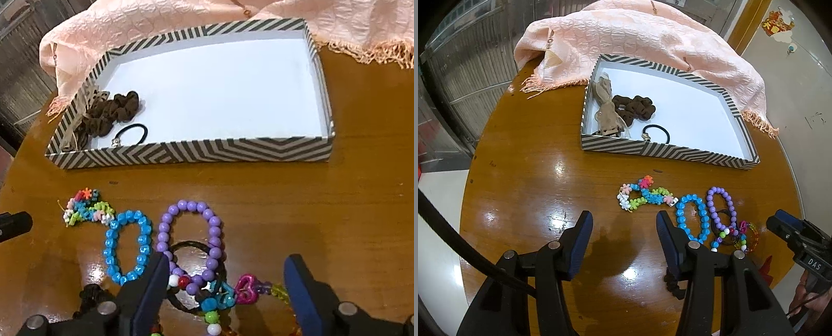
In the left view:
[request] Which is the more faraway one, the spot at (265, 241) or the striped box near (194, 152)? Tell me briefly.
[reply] The striped box near (194, 152), it's more distant.
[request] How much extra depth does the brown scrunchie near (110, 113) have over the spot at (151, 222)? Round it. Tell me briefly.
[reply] by 8 cm
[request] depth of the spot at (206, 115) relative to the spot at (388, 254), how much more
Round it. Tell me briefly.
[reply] My estimate is 13 cm.
